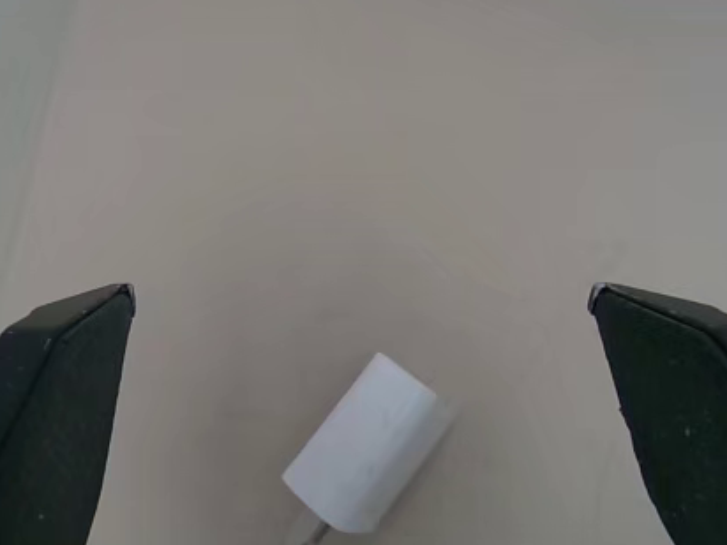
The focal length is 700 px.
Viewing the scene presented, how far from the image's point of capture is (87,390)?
0.08 m

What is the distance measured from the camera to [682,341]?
0.274ft

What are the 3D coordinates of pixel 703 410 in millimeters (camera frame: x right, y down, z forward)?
(37, 15, 79)

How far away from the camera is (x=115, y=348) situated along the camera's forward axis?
9.2 centimetres

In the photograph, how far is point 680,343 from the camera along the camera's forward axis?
8.3 cm

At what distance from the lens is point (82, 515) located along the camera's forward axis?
0.08m

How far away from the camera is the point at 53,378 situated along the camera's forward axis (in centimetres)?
7.0

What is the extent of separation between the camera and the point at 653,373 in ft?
0.30

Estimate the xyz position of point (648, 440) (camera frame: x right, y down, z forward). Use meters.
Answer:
(0.036, 0.021, 0.092)

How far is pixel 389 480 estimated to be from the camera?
18.7 centimetres

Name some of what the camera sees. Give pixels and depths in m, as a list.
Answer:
- charger [364, 441]: 0.182 m

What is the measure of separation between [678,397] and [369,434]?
10.8cm
